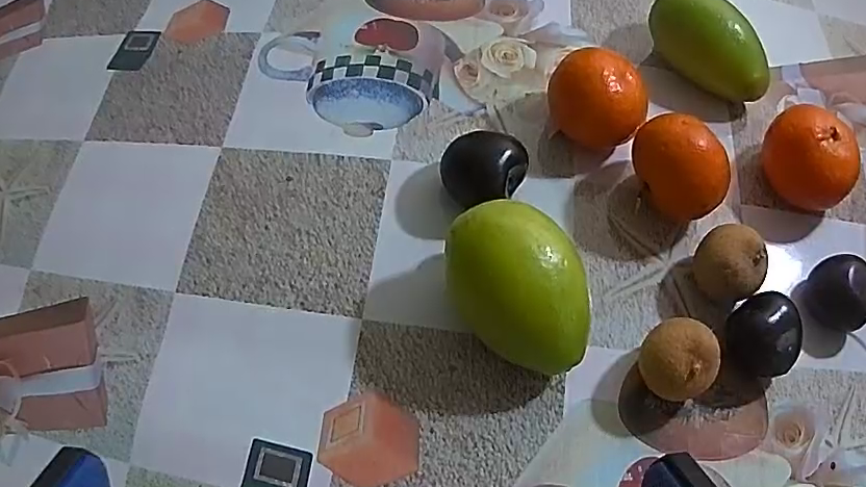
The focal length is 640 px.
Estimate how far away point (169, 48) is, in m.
0.265
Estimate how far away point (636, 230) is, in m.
0.207
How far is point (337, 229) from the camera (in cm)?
21.8
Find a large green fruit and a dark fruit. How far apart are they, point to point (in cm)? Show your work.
Large green fruit: pixel (516, 281), depth ≈ 16.9 cm
Dark fruit: pixel (482, 164), depth ≈ 20.0 cm
Difference in the image plane ≈ 3.7 cm
Depth difference = 20.0 − 16.9 = 3.1 cm
Straight-line distance = √(difference in the image plane² + depth difference²) = √(3.7² + 3.1²) = 4.8 cm
